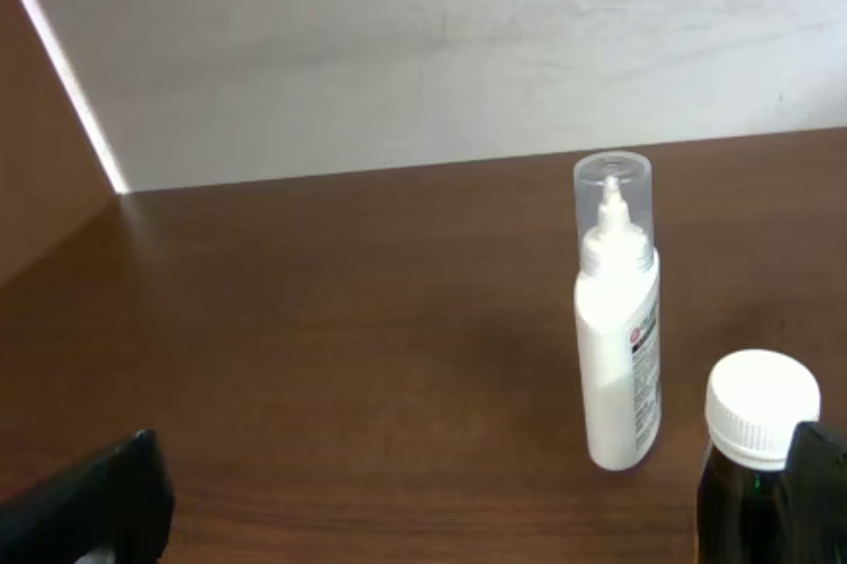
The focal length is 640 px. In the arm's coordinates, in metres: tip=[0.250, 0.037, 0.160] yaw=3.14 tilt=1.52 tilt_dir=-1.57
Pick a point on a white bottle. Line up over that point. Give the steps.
White bottle: at (617, 282)
Where the gripper would land: below the image
Offset right in the image ≈ 0.044 m
Offset up in the image ≈ 0.139 m
Image right, in the arm's axes = (cos(yaw), sin(yaw)) = (cos(3.14), sin(3.14)) = (-1.000, 0.002)
Image up, in the arm's axes = (-sin(yaw), cos(yaw)) = (-0.002, -1.000)
Move = offset right × image right + offset up × image up = 0.044 × (-1.000, 0.002) + 0.139 × (-0.002, -1.000) = (-0.044, -0.139) m
Goal = tip + move = (0.250, 0.037) + (-0.044, -0.139) = (0.206, -0.102) m
Length of the move = √((-0.044)² + (-0.139)²) = 0.146 m
Lined up already (within 0.02 m)? 0.146 ≥ 0.02, so no
